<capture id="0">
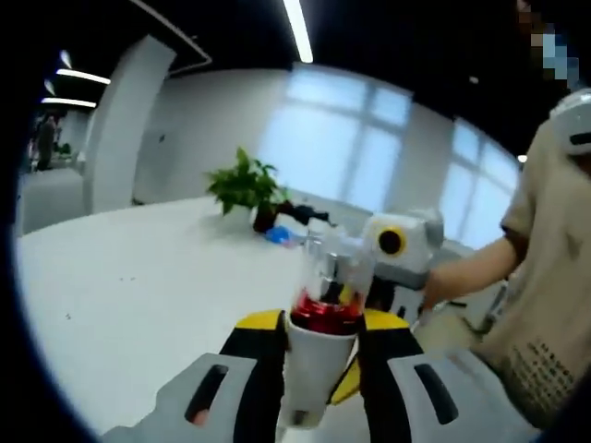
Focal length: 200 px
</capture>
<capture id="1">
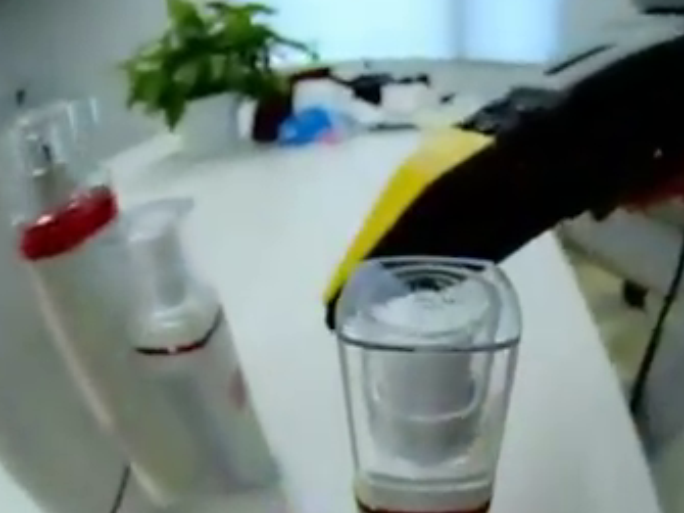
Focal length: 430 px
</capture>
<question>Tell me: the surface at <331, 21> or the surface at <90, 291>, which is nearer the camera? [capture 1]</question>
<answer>The surface at <90, 291>.</answer>
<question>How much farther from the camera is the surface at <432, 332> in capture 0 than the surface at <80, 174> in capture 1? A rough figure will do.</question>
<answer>5 feet.</answer>
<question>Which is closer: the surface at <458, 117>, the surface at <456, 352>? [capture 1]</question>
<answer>The surface at <456, 352>.</answer>
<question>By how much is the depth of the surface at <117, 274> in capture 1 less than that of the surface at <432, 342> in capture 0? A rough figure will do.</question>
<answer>4 feet.</answer>
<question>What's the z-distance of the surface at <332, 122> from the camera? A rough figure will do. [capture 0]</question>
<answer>7 feet.</answer>
